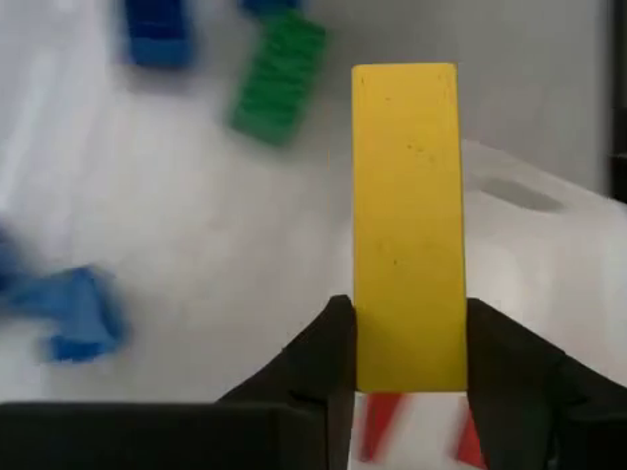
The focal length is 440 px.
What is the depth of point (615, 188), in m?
0.33
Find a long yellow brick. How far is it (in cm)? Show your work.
Location: (407, 214)
Opposite edges: (406, 63), (411, 392)
Size in pixels = √((411 − 406)² + (392 − 63)²) = 329 px
Actual size ≈ 7.4 cm
Distance = focal length × actual size / size in pixels = 440 × 7.4 / 329 = 9.9 cm
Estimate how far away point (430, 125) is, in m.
0.10
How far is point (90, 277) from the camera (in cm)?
16.3
